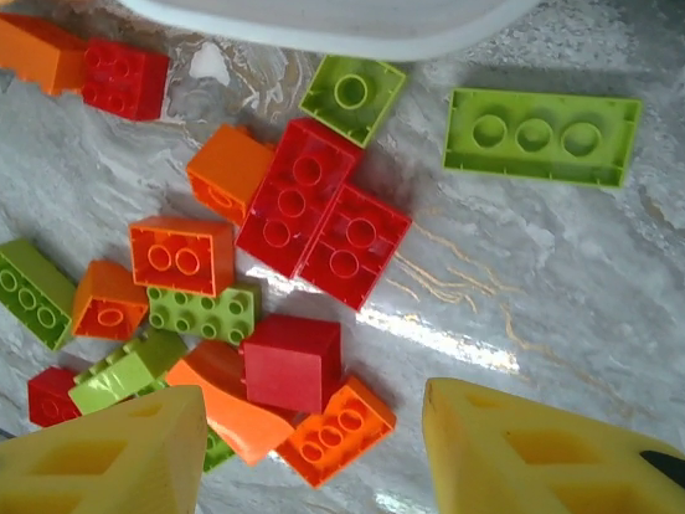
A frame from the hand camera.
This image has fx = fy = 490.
<question>If the gripper were directly over the long green brick at (542, 138) but should be over the red block at (292, 360), which way should it shift to correct the error, right or left? Return JSON.</question>
<answer>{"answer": "left"}</answer>
<question>Seen through the front of a slide of this image, which side holds the long green brick at (542, 138), left or right? Return JSON.</question>
<answer>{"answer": "right"}</answer>
